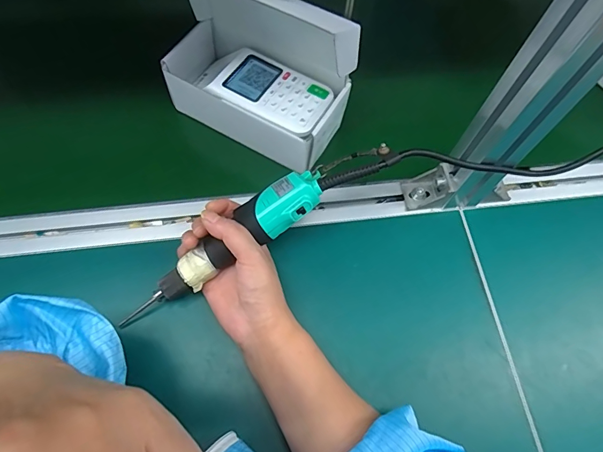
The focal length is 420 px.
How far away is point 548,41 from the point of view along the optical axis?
0.272 m

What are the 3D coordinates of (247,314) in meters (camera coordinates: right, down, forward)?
(-0.047, 0.075, 0.360)

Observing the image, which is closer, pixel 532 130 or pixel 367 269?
pixel 532 130

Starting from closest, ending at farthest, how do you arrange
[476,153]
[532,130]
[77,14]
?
[532,130] < [476,153] < [77,14]

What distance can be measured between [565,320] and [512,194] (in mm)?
138

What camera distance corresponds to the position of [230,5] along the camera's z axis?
46.2 centimetres

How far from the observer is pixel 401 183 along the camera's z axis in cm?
46.7

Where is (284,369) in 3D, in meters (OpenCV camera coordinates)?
(-0.014, 0.116, 0.345)

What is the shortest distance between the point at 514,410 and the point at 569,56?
0.300m

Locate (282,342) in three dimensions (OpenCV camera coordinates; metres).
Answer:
(-0.016, 0.096, 0.351)

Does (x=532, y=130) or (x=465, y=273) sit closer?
(x=532, y=130)

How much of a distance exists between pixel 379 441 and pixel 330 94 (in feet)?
1.050

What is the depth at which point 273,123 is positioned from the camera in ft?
1.383

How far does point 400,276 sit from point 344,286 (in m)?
0.059

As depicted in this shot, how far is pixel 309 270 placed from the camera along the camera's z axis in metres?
0.432

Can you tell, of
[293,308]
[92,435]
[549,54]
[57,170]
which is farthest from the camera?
[57,170]

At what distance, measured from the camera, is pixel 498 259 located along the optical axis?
1.468 feet

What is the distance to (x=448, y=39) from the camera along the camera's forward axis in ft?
3.491

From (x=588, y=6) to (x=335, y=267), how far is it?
0.288 m

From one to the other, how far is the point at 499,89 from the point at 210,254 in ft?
0.913

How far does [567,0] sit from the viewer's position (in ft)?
0.826

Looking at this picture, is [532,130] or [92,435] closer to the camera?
[92,435]

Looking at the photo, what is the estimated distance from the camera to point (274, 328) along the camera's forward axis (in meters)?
0.355
